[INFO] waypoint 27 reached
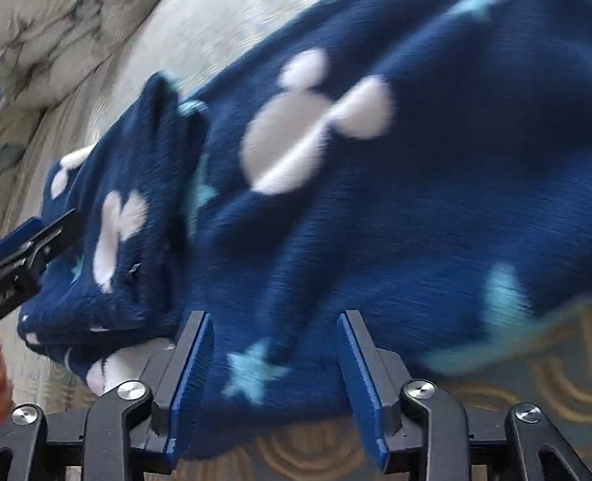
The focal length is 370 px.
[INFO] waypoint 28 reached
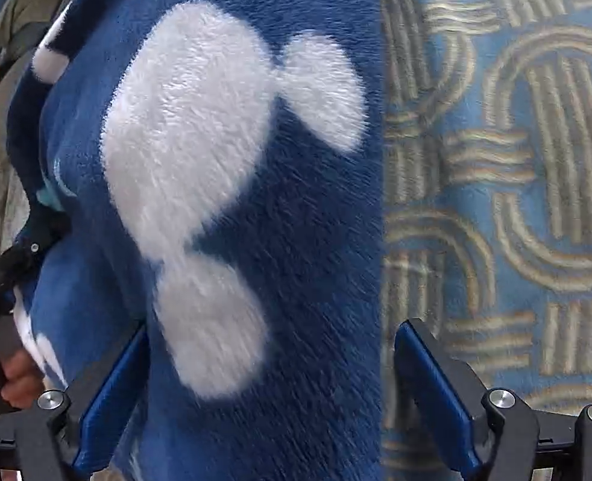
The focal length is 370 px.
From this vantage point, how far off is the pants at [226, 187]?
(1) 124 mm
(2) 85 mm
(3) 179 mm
2

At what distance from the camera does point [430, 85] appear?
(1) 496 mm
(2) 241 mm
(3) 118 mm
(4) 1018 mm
3

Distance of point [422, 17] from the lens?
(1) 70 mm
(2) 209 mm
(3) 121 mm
3

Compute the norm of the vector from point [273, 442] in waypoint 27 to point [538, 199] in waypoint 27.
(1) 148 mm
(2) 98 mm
1

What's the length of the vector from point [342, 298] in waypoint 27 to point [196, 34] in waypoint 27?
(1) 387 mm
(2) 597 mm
1

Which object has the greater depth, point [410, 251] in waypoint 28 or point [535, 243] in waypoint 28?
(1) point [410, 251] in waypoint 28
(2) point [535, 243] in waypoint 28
1

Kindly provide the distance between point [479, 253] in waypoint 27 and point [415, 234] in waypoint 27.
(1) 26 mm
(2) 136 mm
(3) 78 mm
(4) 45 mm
1

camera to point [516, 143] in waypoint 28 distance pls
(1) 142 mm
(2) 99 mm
2

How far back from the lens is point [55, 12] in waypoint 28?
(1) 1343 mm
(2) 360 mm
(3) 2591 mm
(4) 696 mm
4

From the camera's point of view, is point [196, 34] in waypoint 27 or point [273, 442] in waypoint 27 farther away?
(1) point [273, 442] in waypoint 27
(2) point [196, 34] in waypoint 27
2

